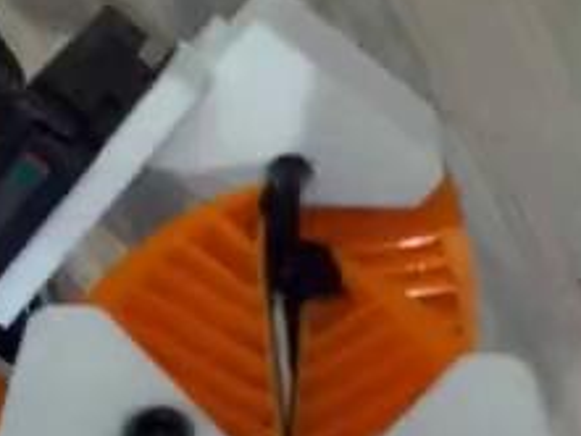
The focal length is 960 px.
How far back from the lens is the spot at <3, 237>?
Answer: About 197 mm.
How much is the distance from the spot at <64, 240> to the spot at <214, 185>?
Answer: ~34 mm
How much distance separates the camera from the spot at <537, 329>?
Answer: That's 412 mm.
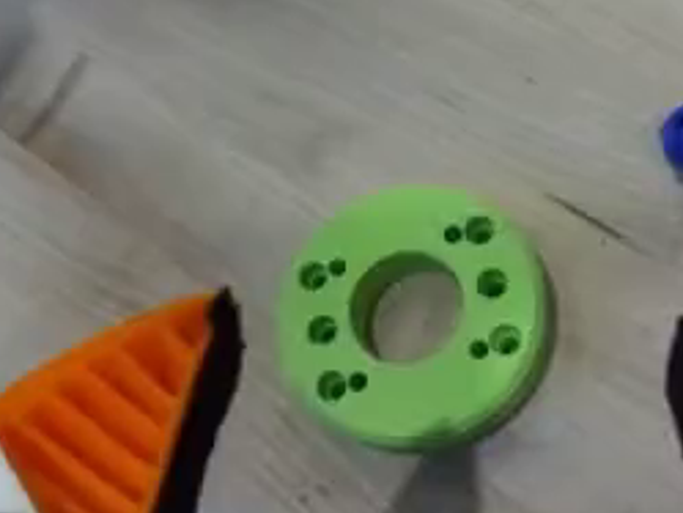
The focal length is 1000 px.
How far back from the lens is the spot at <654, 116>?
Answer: About 338 mm.
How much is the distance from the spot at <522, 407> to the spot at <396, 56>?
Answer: ~142 mm
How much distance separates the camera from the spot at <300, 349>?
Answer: That's 327 mm.
